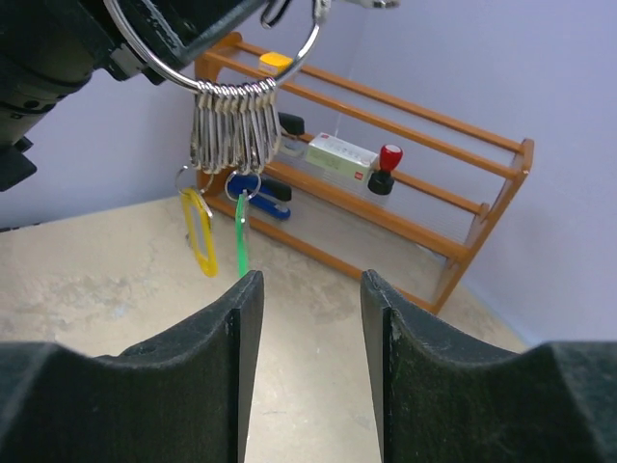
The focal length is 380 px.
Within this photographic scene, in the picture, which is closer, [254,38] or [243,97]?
[243,97]

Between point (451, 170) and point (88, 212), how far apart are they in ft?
2.276

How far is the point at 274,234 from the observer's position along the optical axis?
70.0cm

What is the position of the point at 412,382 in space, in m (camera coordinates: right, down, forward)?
(0.019, 0.028, 0.073)

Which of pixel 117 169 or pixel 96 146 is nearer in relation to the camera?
pixel 96 146

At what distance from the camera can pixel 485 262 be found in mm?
710

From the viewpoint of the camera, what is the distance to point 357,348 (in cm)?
57.5

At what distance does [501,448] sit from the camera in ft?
0.149

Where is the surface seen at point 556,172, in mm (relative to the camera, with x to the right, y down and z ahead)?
(367, -98, 569)

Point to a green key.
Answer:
(240, 236)

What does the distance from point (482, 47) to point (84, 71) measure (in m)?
0.632

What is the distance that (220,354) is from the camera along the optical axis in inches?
3.19

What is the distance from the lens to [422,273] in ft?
2.366

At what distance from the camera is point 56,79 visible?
6.18 inches

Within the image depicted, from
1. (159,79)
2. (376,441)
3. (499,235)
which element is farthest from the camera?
(499,235)

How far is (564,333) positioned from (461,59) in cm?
49.2

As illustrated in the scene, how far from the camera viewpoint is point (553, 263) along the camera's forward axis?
0.605 meters

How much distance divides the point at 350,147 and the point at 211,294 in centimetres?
33.4
